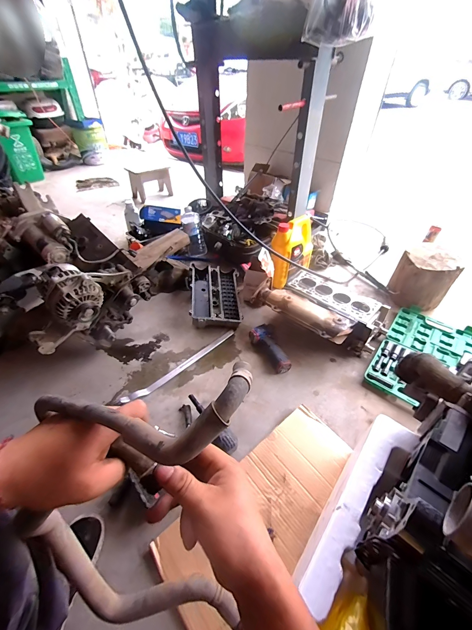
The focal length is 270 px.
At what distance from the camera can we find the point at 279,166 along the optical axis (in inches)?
66.72

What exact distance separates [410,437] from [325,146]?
146.9 centimetres

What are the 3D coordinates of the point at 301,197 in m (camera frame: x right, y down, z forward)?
(0.318, -0.569, 1.322)

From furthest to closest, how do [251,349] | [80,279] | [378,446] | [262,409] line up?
[251,349], [262,409], [80,279], [378,446]

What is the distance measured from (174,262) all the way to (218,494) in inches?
44.91

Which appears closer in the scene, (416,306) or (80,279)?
(80,279)

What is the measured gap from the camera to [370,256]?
147.1 cm

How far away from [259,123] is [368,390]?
164.0 cm

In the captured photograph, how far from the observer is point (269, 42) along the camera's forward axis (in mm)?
1075

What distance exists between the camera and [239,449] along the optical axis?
0.76 meters

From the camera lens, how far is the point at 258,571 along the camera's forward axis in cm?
23.3

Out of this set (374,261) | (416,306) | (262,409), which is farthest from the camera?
(374,261)

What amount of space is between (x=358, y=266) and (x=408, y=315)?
39.4cm

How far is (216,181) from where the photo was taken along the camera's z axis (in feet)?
5.44

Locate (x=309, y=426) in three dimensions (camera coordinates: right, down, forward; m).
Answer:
(0.210, 0.319, 0.785)

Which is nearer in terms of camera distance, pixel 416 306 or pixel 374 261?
pixel 416 306

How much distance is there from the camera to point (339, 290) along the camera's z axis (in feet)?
3.48

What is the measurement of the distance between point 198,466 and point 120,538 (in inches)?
20.29

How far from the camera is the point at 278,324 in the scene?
109.9 centimetres

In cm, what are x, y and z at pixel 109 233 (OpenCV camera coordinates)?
(-72.6, -46.6, 156.4)

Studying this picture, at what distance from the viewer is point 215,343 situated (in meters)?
1.05

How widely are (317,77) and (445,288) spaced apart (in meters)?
0.94

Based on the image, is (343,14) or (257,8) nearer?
(343,14)
